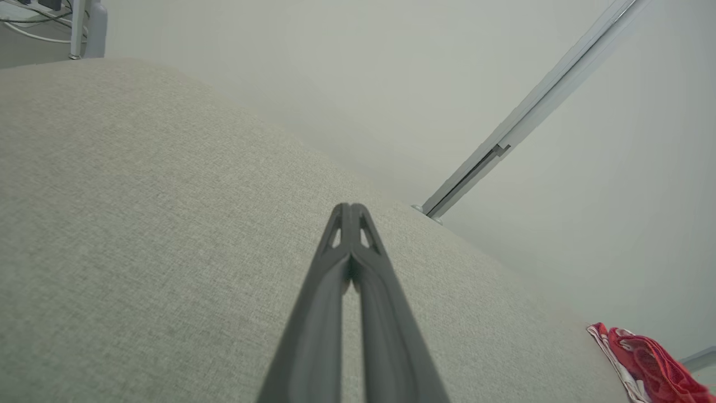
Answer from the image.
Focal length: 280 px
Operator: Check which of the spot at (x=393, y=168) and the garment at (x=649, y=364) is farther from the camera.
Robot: spot at (x=393, y=168)
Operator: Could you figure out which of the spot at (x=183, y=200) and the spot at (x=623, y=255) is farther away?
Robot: spot at (x=623, y=255)
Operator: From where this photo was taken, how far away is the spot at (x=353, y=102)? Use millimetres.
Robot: 678
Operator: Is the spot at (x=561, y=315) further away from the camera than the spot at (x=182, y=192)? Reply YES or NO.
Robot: YES.
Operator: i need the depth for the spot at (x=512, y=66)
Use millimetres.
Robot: 587
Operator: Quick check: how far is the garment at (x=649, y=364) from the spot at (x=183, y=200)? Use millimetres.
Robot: 674
